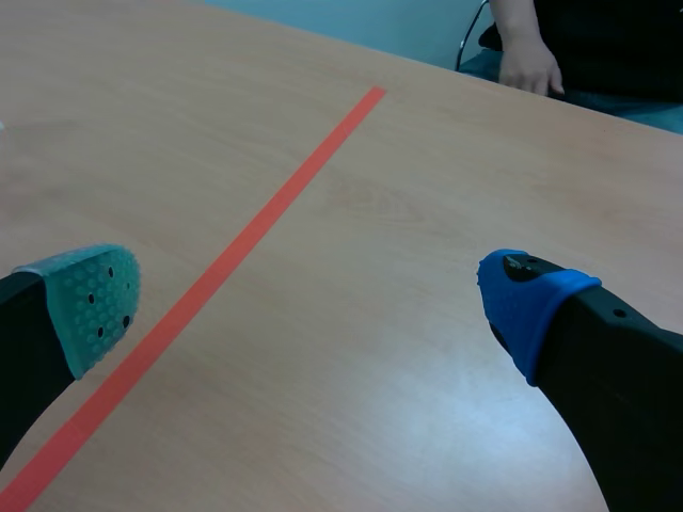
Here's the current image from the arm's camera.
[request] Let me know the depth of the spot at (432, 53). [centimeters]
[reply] 105.8
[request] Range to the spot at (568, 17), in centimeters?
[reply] 67.0
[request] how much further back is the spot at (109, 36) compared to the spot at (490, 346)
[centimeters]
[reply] 27.4
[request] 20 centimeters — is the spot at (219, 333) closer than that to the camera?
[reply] no
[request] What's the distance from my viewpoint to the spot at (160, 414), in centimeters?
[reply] 27.5
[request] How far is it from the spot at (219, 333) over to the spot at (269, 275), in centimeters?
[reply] 6.3
